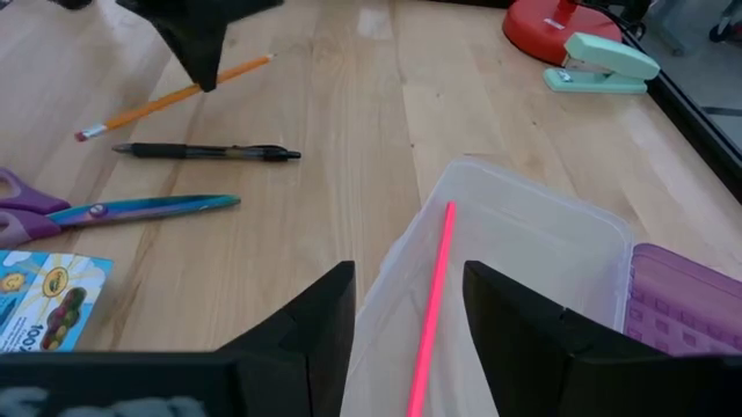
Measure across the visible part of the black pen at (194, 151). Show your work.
True size: about 14.2 cm
Edges: (115, 151), (299, 153)
Size in the image = sqrt((299 - 115)^2 + (153 - 151)^2) = 184 px
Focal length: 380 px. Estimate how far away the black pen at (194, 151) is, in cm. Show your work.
Depth = focal length * true size / size in the image = 380 * 14.2 / 184 = 29.3 cm
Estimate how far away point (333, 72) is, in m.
0.391
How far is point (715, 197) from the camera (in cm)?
34.1
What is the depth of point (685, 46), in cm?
249.4
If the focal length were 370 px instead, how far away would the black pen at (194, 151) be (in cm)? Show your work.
Depth = focal length * true size / size in the image = 370 * 14.2 / 184 = 28.6 cm
